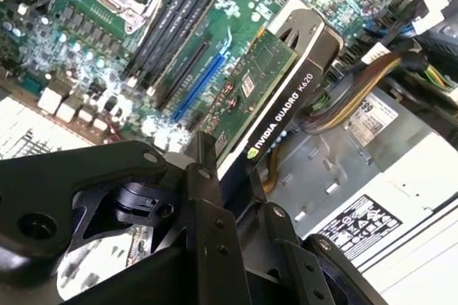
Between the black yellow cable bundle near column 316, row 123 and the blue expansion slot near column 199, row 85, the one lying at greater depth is the blue expansion slot.
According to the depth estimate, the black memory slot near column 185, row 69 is 34.9 cm from the camera.
